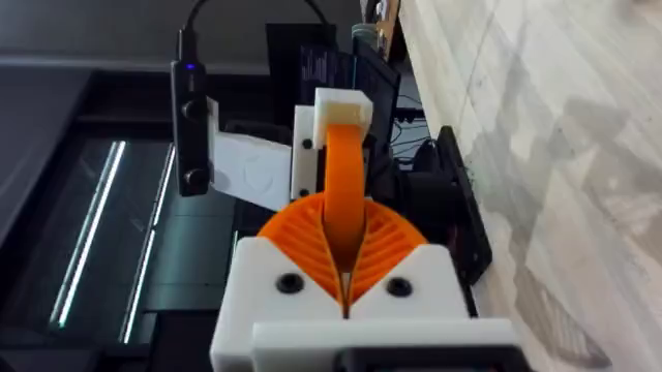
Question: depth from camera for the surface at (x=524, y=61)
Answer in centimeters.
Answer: Roughly 32.7cm.

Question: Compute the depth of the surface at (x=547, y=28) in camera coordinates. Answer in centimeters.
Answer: 29.4cm or so.

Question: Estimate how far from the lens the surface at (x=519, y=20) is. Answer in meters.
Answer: Roughly 0.336m from the viewpoint.

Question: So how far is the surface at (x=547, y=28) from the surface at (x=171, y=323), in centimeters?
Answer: Somewhere around 194.5cm.

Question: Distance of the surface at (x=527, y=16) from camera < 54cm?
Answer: Yes

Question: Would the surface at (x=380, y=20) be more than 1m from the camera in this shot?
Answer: Yes

